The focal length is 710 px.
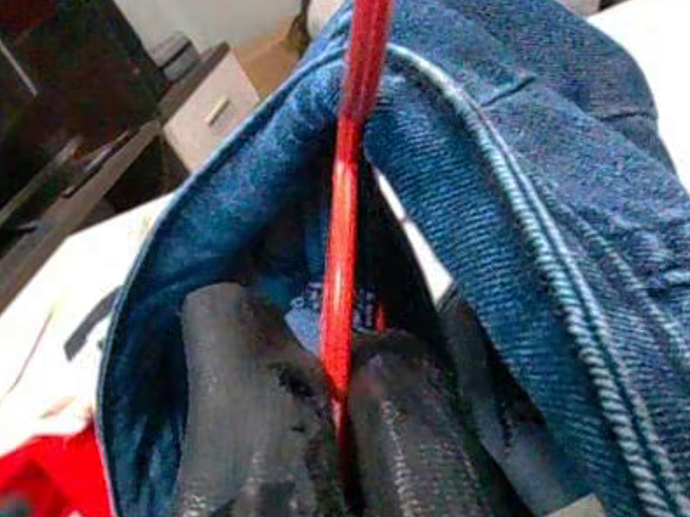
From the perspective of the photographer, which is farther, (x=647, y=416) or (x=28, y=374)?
(x=28, y=374)

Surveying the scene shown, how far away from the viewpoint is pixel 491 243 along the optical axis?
0.085 m

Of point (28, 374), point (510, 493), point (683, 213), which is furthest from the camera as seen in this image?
point (28, 374)

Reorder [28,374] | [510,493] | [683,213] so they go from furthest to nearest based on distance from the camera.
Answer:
1. [28,374]
2. [683,213]
3. [510,493]

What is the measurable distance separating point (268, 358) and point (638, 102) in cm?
11.3

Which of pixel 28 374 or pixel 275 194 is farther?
pixel 28 374

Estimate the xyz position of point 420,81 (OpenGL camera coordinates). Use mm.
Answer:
(10, 24, -98)

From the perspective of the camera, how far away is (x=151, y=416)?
0.146 metres

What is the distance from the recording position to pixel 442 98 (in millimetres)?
94

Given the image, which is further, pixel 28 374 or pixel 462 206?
pixel 28 374

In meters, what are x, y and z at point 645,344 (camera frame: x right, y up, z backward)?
(0.031, -0.009, -0.077)

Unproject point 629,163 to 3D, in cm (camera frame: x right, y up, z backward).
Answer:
(4.1, 1.4, -10.6)

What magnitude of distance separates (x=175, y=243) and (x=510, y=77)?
0.226 ft

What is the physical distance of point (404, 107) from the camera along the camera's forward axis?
3.88 inches

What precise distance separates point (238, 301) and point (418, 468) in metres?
0.038

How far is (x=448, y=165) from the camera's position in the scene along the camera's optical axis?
9.2 centimetres

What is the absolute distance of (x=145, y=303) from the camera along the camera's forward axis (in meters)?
0.136

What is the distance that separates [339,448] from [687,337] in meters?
0.038

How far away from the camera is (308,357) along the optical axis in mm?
82

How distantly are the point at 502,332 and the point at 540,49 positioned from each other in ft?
0.274

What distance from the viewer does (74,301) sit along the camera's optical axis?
2.151ft

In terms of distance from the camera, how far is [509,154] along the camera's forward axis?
86 millimetres
